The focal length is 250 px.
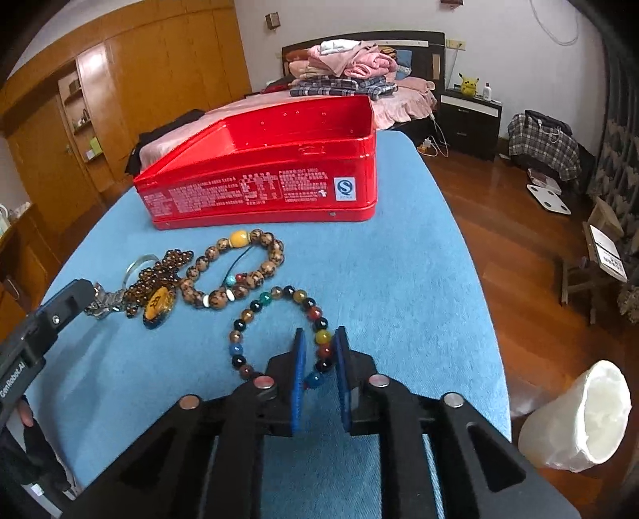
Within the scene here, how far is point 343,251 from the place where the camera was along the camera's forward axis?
17.2 centimetres

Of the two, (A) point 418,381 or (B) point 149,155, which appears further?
(B) point 149,155

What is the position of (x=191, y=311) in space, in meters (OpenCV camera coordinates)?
(-0.089, 0.027, 0.153)

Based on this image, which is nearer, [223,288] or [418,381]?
[418,381]

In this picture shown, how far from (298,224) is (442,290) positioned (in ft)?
0.40

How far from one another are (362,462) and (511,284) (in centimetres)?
93.0

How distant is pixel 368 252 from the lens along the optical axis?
0.552 ft

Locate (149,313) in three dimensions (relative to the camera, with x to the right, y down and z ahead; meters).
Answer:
(-0.125, 0.030, 0.147)

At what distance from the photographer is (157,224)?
0.758ft

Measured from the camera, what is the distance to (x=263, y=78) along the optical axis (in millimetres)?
2607

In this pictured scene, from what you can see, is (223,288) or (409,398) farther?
(223,288)

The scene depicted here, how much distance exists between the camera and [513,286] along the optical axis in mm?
697

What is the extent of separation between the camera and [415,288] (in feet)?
0.47

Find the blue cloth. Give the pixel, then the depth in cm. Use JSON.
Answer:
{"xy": [380, 260], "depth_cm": 16.2}

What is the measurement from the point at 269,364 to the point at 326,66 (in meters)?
1.48

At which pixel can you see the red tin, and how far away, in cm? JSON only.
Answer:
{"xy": [260, 172], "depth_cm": 17.0}

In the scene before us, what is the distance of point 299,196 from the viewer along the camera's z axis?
0.18 metres

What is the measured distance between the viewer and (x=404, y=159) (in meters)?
0.28

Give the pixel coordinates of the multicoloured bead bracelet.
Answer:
(280, 331)

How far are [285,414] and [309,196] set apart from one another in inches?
6.11
